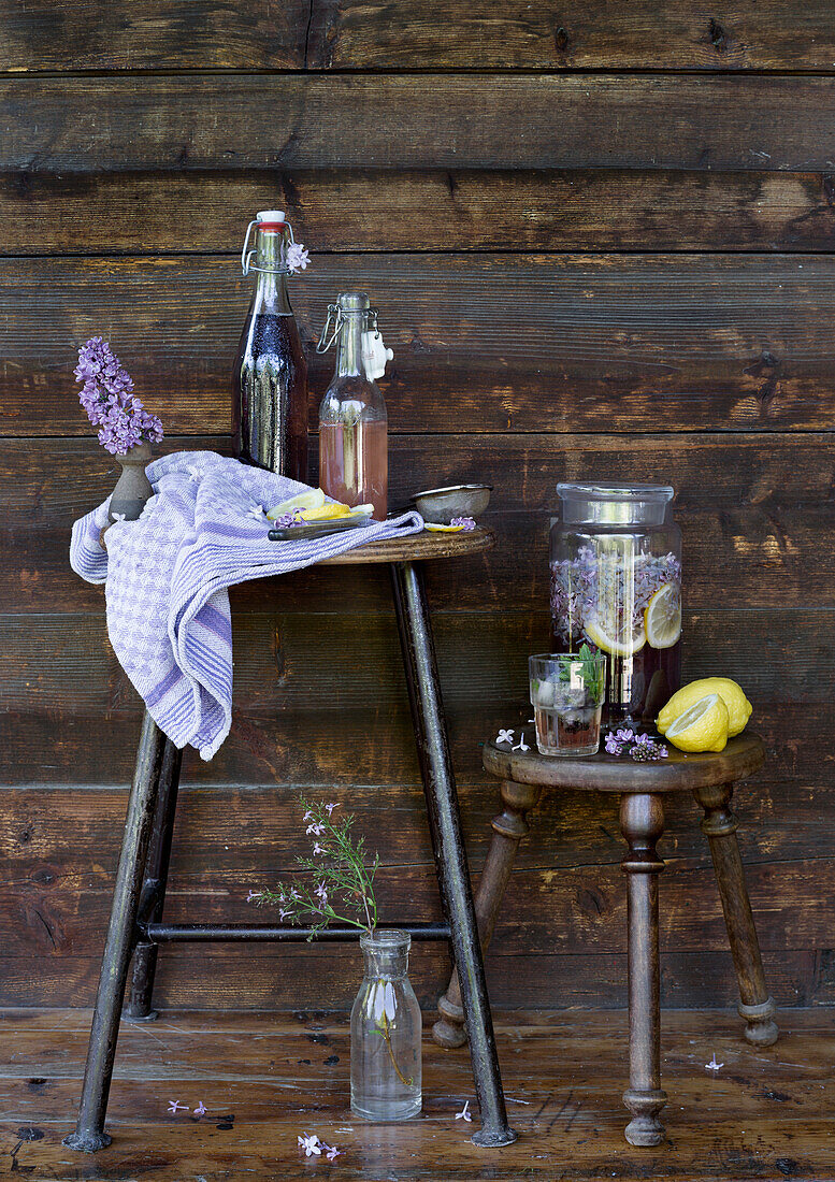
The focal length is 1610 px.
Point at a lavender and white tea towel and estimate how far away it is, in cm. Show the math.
Position in the image: (196, 581)
Edges: (141, 693), (252, 469)
Size in pixels = sqrt((252 - 141)^2 + (693 - 469)^2) = 250 px
Real size: about 25.2 cm
Depth = focal length * real size / size in pixels = 1610 * 25.2 / 250 = 162.3 cm
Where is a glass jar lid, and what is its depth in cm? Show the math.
Position in the image: (614, 503)
Edges: (562, 503), (667, 504)
Size in pixels = sqrt((667 - 562)^2 + (504 - 503)^2) = 105 px
Real size: about 11.8 cm
Depth = focal length * real size / size in pixels = 1610 * 11.8 / 105 = 180.9 cm
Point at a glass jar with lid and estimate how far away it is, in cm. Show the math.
Position in the image: (621, 590)
Edges: (602, 484), (639, 720)
Size in pixels = sqrt((639 - 602)^2 + (720 - 484)^2) = 239 px
Real size: about 26.5 cm
Depth = focal length * real size / size in pixels = 1610 * 26.5 / 239 = 178.5 cm
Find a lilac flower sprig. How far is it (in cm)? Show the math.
Position in the image: (328, 877)
Edges: (311, 938), (336, 805)
Size in pixels = sqrt((336 - 311)^2 + (938 - 805)^2) = 135 px
Real size: about 16.4 cm
Depth = focal length * real size / size in pixels = 1610 * 16.4 / 135 = 195.6 cm
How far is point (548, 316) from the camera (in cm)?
195.0
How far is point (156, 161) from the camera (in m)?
1.93
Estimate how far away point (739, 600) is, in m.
1.98
